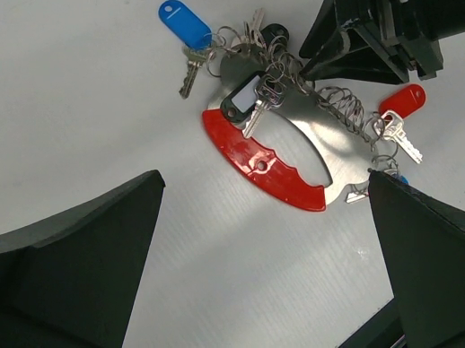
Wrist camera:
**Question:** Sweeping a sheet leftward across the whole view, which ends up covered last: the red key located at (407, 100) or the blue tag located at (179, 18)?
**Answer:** The blue tag

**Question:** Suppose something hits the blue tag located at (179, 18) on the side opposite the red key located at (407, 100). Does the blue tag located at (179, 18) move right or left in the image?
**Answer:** Right

